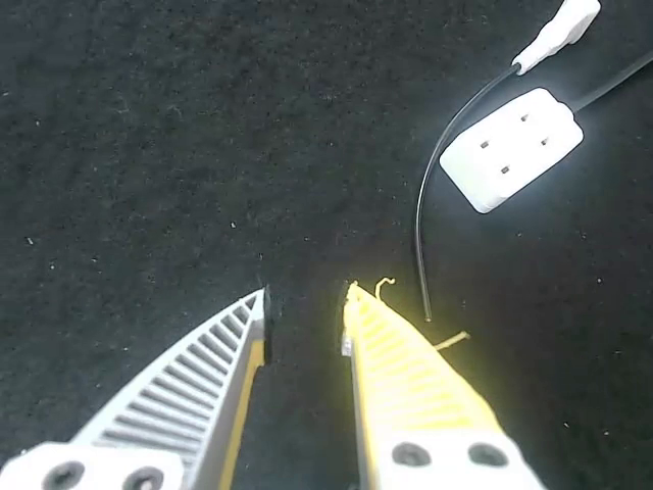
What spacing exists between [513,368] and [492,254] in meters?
0.042

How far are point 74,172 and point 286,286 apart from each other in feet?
0.295

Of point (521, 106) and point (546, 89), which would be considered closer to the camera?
point (521, 106)

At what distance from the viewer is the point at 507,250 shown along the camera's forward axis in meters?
0.178

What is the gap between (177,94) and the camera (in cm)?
18.6

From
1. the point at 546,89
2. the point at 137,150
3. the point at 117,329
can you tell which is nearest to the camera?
the point at 117,329

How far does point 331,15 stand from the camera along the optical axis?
0.203 metres

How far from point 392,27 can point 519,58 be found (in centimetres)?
5.6

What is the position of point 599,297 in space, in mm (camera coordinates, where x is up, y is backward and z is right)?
(-22, -176, 107)

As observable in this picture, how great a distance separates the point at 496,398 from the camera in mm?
162

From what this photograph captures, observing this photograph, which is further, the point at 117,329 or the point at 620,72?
the point at 620,72

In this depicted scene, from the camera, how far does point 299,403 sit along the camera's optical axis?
0.509 ft

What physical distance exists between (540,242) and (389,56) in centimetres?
9.9

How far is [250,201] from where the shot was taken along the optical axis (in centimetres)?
17.5

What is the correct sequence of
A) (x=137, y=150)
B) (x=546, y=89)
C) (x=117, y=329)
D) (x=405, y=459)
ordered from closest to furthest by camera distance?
(x=405, y=459) < (x=117, y=329) < (x=137, y=150) < (x=546, y=89)

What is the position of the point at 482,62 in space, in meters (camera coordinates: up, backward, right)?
(0.077, -0.203, 0.073)

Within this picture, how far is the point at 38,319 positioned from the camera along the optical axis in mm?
158

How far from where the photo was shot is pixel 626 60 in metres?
0.212

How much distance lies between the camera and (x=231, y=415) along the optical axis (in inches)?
3.70

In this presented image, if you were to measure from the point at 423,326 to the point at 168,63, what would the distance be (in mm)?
144

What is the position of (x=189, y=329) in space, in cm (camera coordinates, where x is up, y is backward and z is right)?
(-3.1, -16.0, -4.3)

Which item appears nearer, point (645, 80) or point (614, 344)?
point (614, 344)
